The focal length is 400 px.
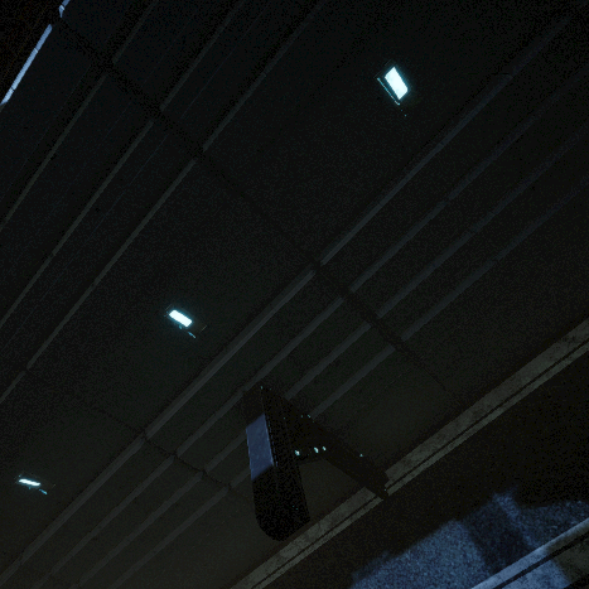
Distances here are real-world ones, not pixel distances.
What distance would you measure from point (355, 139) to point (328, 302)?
3.22 meters

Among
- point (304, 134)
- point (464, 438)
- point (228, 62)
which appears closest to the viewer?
point (228, 62)

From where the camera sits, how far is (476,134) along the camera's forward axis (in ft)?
26.7

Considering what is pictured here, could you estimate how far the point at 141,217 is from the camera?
771cm

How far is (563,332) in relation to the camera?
10.6 m

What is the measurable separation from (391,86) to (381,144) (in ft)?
3.07

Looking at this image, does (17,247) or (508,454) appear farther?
(508,454)

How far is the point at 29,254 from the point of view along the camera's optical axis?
7.34 m

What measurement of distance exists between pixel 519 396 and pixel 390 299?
4.14 m

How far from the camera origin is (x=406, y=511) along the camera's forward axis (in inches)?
396

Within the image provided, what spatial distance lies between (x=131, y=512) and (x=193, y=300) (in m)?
6.51

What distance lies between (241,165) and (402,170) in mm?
3261

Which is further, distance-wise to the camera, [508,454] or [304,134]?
[508,454]

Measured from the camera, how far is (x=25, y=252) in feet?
24.0

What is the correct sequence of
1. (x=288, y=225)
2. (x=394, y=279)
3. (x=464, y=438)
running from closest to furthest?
(x=288, y=225)
(x=394, y=279)
(x=464, y=438)

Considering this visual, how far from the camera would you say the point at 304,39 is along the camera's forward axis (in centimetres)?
702

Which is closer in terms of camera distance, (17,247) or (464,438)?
(17,247)

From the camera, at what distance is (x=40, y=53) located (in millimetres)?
6332

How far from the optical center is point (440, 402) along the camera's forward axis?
1087 centimetres

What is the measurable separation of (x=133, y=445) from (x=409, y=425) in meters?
7.33

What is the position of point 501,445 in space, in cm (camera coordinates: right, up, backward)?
(478, -357, -965)

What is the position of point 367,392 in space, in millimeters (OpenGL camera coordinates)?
(1776, -2469, -10048)

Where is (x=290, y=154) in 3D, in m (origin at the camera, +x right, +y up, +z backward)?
(-0.11, 2.58, -7.83)
